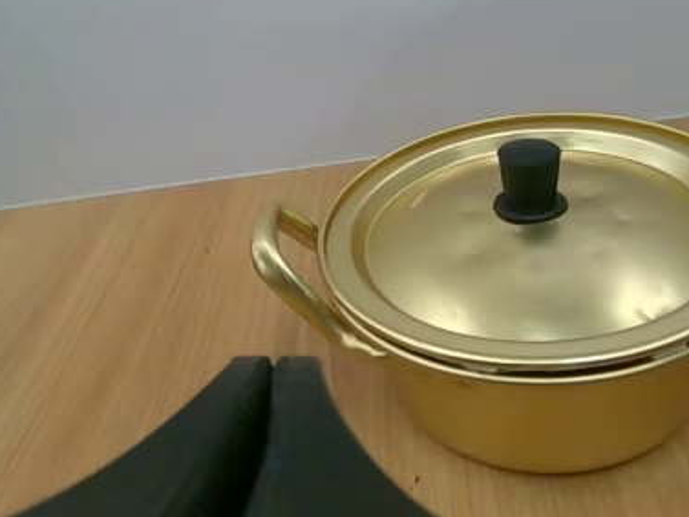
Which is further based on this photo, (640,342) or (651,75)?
(651,75)

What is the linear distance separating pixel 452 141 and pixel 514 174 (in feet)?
0.252

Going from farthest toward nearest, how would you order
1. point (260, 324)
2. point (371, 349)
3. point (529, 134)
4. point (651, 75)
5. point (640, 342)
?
point (651, 75) > point (260, 324) > point (529, 134) > point (371, 349) > point (640, 342)

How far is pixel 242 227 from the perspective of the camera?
45.6 centimetres

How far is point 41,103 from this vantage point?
0.486 m

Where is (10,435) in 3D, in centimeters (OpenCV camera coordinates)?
(-15.5, 8.2, 33.6)

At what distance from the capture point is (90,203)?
0.523 meters

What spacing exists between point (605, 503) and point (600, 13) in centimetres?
30.8

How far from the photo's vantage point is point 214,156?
1.655 feet

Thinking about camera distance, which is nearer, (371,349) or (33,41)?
(371,349)

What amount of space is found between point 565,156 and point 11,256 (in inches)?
14.30

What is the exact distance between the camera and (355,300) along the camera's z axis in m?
0.254

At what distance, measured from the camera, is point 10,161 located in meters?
0.515

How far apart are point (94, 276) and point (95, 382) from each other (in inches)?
4.02

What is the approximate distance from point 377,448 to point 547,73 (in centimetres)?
28.5

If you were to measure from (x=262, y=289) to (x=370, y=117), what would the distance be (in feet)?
0.510

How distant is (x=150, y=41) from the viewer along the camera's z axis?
457mm

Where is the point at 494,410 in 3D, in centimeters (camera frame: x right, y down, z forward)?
(5.0, 5.1, 24.1)

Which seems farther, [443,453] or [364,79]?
[364,79]

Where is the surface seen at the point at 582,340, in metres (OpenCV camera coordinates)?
(0.073, 0.025, 0.220)

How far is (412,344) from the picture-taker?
0.768ft

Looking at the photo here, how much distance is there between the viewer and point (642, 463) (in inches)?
10.29

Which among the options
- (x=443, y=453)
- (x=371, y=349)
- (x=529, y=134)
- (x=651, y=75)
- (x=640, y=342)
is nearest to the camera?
(x=640, y=342)
